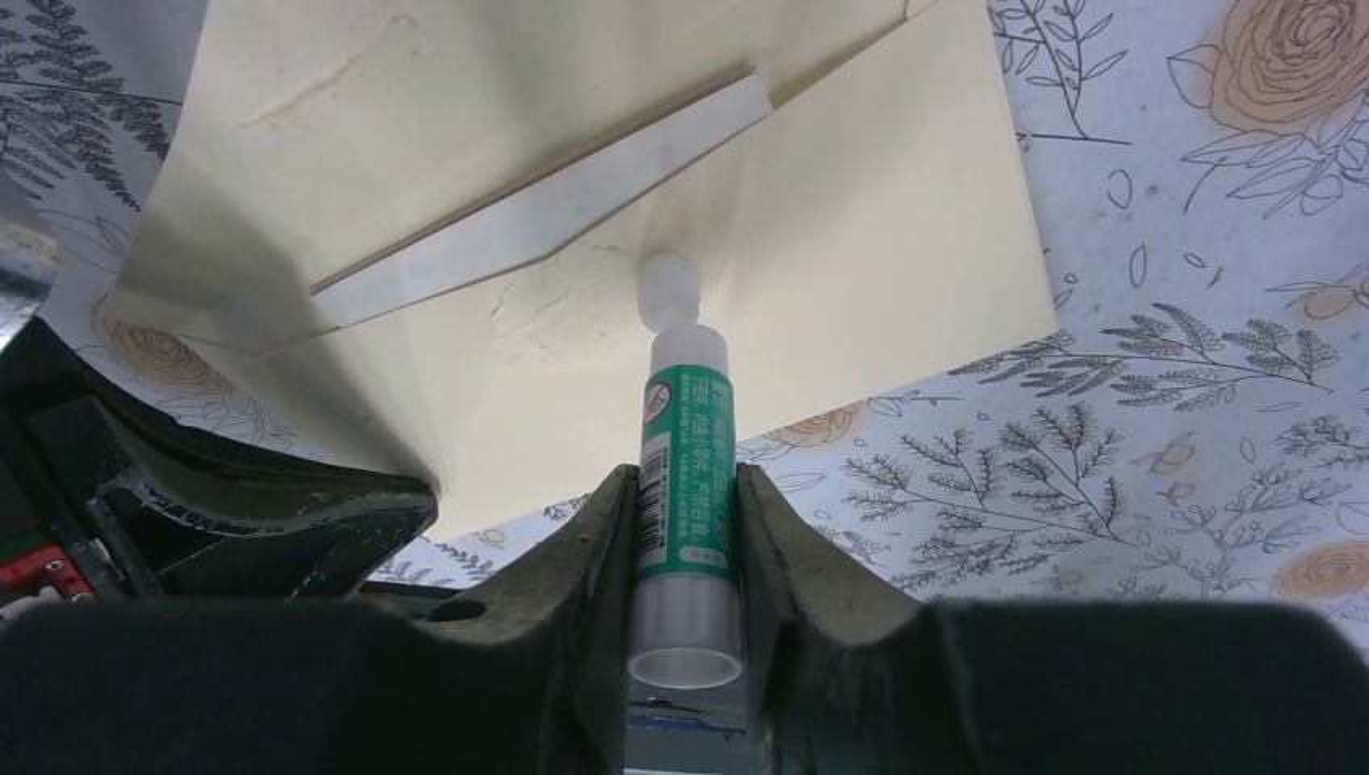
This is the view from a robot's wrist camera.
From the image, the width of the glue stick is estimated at 0.7 inches.
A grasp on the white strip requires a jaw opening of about 0.6 inches.
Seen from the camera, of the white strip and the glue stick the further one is the white strip.
